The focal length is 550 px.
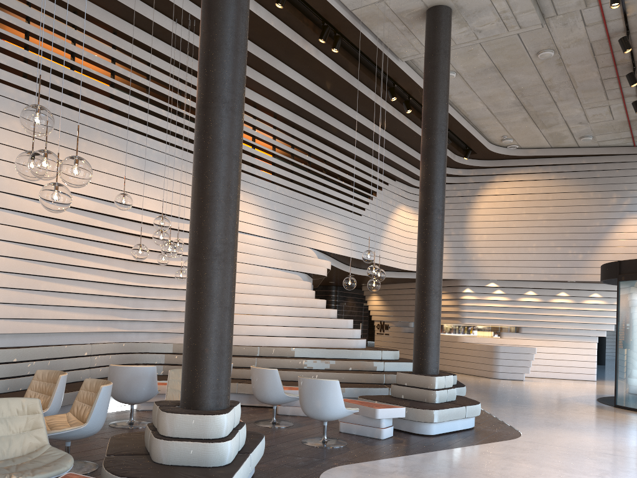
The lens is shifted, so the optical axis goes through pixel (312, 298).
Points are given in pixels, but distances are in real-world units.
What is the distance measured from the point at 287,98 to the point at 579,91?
19.1 feet

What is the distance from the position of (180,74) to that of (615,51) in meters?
7.24

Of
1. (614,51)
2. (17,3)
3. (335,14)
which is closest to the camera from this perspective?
(17,3)

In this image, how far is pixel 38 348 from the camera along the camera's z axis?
6990 mm

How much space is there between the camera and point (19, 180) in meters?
6.43

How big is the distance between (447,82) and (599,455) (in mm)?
5343

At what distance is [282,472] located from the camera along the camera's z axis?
16.6ft

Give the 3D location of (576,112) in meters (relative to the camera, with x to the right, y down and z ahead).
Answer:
(5.74, -4.04, 11.91)

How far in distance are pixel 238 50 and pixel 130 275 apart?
4.87 metres

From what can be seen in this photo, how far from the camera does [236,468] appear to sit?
12.6 ft

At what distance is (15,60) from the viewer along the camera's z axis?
6326 mm

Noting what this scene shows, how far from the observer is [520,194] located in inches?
589

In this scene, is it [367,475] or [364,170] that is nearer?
[367,475]

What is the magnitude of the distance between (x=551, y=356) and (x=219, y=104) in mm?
14204

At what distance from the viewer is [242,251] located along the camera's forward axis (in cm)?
963

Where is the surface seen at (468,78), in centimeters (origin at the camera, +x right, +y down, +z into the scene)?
(300, -421, 1052)

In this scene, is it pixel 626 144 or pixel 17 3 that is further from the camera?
pixel 626 144

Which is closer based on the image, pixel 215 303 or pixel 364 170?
pixel 215 303

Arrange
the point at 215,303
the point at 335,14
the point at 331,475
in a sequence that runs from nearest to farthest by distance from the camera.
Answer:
the point at 215,303, the point at 331,475, the point at 335,14

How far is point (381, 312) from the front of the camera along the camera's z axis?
19.4 metres

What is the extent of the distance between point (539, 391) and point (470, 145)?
622 cm

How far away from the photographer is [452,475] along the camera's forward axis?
5164 mm

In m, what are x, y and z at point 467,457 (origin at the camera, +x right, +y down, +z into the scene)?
(1.68, 1.71, 5.92)
